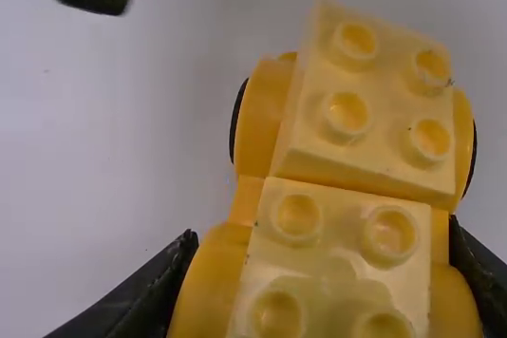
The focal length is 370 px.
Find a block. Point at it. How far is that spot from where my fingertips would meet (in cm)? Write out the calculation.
Where the fingertips would meet: at (309, 252), depth ≈ 9.5 cm
Block: at (338, 260), depth ≈ 6.1 cm
Forward = object depth − fingertip depth = 6.1 − 9.5 = -3.4 cm
Right of the fingertips ≈ 0.5 cm
Down from the fingertips ≈ -1.1 cm
Total distance = √(forward² + right² + down²) = √((-3.4)² + 0.5² + (-1.1)²) = 3.6 cm
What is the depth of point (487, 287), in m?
0.066
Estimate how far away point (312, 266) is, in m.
0.060
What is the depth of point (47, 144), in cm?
11.6
